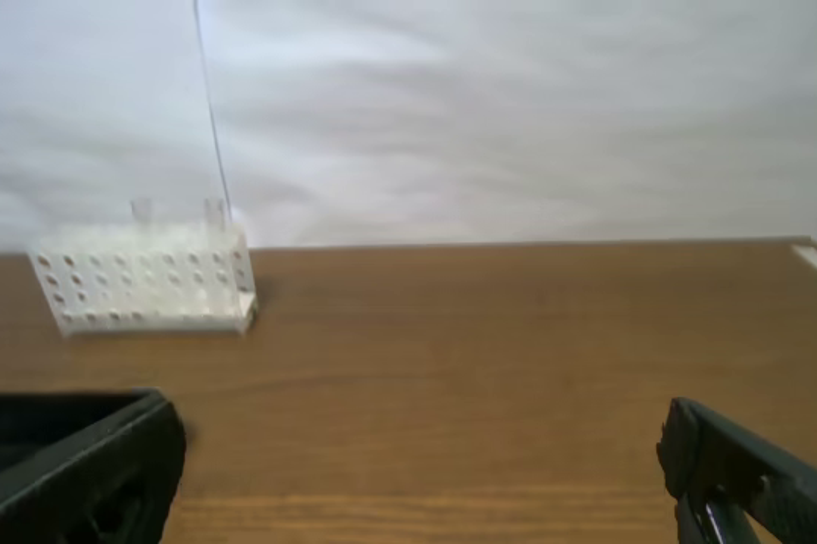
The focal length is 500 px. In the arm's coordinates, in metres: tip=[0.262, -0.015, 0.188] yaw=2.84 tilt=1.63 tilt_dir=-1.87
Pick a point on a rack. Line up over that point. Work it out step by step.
Rack: pixel (143, 282)
Spot straight below the gripper: below the picture
Error right in the picture: about -0.263 m
Error up in the picture: about 0.330 m
Picture right, in the arm's axes = (cos(yaw), sin(yaw)) = (cos(2.84), sin(2.84)) = (-0.955, 0.297)
Picture up, in the arm's axes = (-sin(yaw), cos(yaw)) = (-0.297, -0.955)
Move = error right * picture right + error up * picture up = -0.263 * (-0.955, 0.297) + 0.330 * (-0.297, -0.955) = (0.153, -0.393) m
Goal = tip + move = (0.262, -0.015) + (0.153, -0.393) = (0.415, -0.408) m
Distance to move = sqrt(0.153^2 + (-0.393)^2) = 0.422 m
Lined up already (within 0.02 m)? 0.422 >= 0.02, so no
